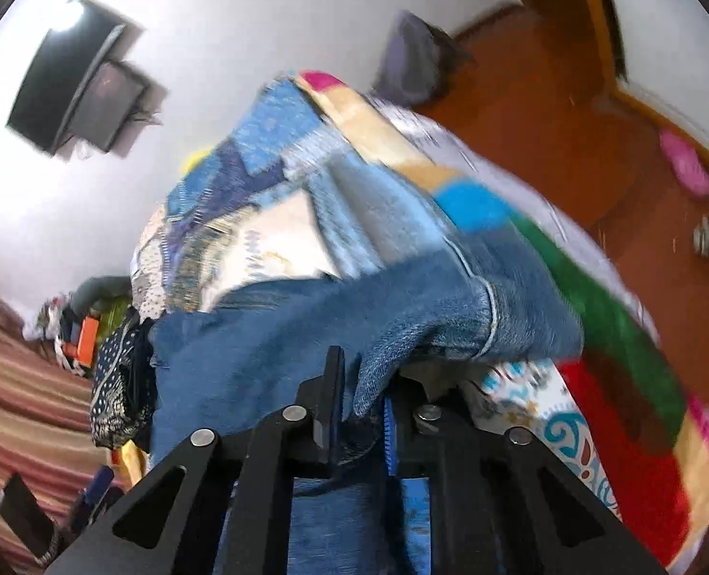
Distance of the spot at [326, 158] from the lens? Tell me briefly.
19 in or so.
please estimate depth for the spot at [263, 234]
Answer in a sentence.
I'd say 12 in.
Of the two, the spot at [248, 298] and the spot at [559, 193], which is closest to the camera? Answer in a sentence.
The closer one is the spot at [248, 298].
